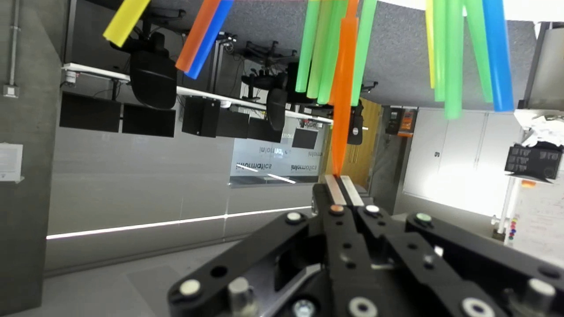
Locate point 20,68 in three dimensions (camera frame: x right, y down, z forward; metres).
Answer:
(-1.967, -0.686, 2.308)

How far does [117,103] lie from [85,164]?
74.1 cm

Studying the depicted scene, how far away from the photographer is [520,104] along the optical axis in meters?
1.604

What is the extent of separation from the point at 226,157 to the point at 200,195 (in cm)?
64.2

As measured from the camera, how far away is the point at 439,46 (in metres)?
0.166

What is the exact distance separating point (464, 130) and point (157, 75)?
17.986ft

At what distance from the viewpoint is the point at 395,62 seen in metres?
3.483

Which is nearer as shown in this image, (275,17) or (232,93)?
(275,17)

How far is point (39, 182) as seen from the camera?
2536 millimetres

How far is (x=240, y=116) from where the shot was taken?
13.275 feet

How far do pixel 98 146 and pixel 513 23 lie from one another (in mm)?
3832

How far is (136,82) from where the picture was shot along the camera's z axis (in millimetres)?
2532

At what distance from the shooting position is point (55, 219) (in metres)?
3.074

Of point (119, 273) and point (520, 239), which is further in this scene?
point (119, 273)

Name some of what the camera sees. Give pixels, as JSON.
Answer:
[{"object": "held straw", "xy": [345, 87]}]

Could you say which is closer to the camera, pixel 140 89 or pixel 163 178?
pixel 140 89

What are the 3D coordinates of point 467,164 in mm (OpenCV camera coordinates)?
(3528, 118, 5611)

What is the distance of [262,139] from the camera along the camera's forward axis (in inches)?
173.70
